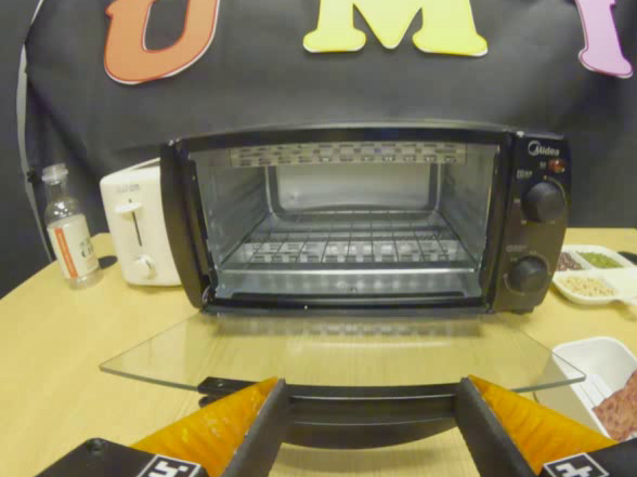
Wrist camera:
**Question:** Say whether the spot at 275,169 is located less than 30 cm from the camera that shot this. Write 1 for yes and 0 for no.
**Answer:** 0

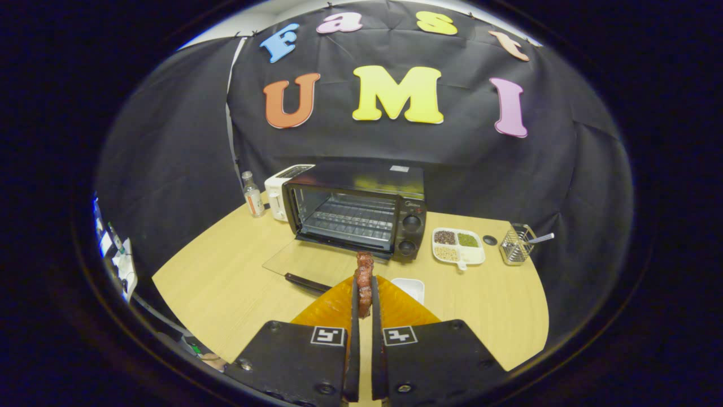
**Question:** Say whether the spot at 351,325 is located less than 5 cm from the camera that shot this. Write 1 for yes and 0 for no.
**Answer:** 0

